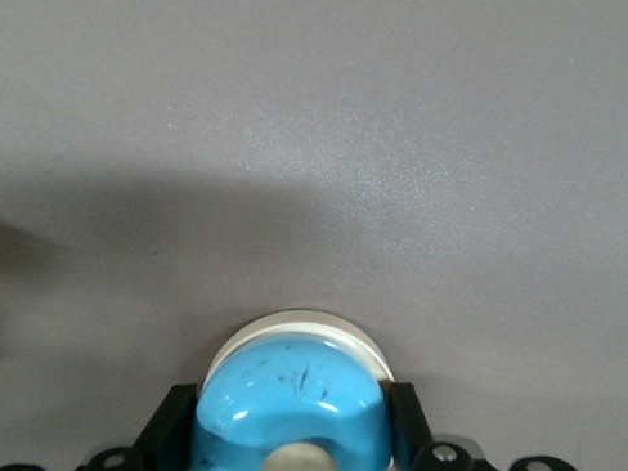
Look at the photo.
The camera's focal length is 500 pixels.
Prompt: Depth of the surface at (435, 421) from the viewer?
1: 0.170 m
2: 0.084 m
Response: 1

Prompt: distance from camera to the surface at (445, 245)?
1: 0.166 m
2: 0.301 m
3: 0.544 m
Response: 1

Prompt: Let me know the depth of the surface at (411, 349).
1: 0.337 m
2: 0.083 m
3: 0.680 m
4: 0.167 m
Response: 4

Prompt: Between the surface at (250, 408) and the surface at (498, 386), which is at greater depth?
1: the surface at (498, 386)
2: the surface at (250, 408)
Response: 1

